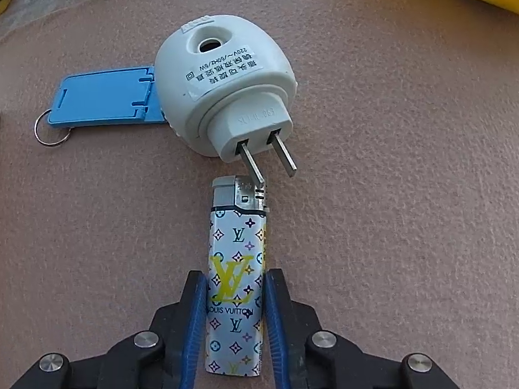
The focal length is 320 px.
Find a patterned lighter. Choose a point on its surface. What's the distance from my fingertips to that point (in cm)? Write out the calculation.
Where the fingertips would meet: pixel (237, 284), depth ≈ 12.9 cm
Patterned lighter: pixel (237, 283), depth ≈ 11.3 cm
Ahead = object depth - fingertip depth = 11.3 - 12.9 = -1.6 cm
Right of the fingertips ≈ 0.0 cm
Down from the fingertips ≈ -0.5 cm
Total distance = √(ahead² + right² + down²) = √((-1.6)² + 0.0² + (-0.5)²) = 1.7 cm
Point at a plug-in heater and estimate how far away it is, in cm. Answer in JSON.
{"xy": [218, 84], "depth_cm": 9.4}
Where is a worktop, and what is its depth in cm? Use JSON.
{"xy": [412, 227], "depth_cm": 12.1}
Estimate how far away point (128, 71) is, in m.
0.159
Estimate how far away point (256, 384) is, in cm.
11.3
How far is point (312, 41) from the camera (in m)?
0.154
